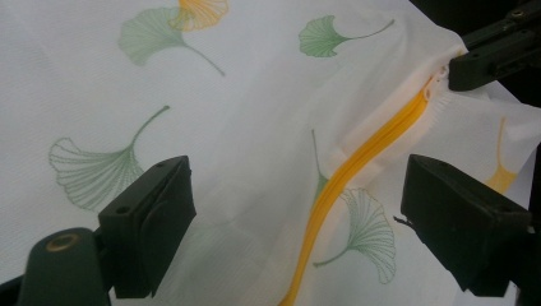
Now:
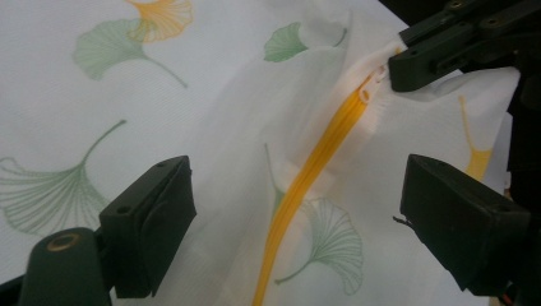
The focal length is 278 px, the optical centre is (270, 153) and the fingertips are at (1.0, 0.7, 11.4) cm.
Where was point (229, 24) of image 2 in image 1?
[264, 14]
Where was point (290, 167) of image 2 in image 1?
[337, 154]
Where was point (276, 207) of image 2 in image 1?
[318, 192]
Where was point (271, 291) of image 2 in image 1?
[309, 273]
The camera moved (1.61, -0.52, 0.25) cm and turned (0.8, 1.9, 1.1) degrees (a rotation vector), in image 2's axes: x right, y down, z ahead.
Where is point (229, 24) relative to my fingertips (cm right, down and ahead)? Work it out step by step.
Same point in image 1: (264, 14)
Lens distortion: small
With the camera's turn undone = (264, 14) rotated by (-0.8, -1.9, -1.1) degrees = (252, 19)
Shift in x = 252 - 229 = 23 px
Pixels from centre = 252 - 270 = -18 px
Depth = (focal length * move right - pixels from centre * move ahead) / shift = (278 * 1.61 - (-18) * 0.25) / 23 = (447.58 - (-4.5)) / 23 = 452.08 / 23 = 19.7 cm
Right of the camera = (x - centre x) * depth / focal length = (229 - 270) * 19.7 / 278 = -2.9 cm
Down from the camera = (y - centre y) * depth / focal length = (24 - 153) * 19.7 / 278 = -9.1 cm
From the fingertips = (right, down, depth) - fingertips = (-2.9, -9.1, 19.7) - (1.0, 0.7, 11.4) = (-3.9, -9.8, 8.3) cm
Between the fingers? no
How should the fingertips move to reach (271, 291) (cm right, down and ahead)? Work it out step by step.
Same point in image 1: (309, 273)
Lens distortion: small
With the camera's turn undone = (309, 273) rotated by (-0.8, -1.9, -1.1) degrees = (302, 276)
Shift in x = 302 - 271 = 31 px
Pixels from centre = 302 - 270 = 32 px
Depth = (focal length * move right - pixels from centre * move ahead) / shift = (278 * 1.61 - 32 * 0.25) / 31 = (447.58 - 8) / 31 = 439.58 / 31 = 14.2 cm
Right of the camera = (x - centre x) * depth / focal length = (271 - 270) * 14.2 / 278 = 0.1 cm
Down from the camera = (y - centre y) * depth / focal length = (291 - 153) * 14.2 / 278 = 7.0 cm
From the fingertips = (right, down, depth) - fingertips = (0.1, 7.0, 14.2) - (1.0, 0.7, 11.4) = (-0.9, 6.3, 2.8) cm
Between the fingers? no
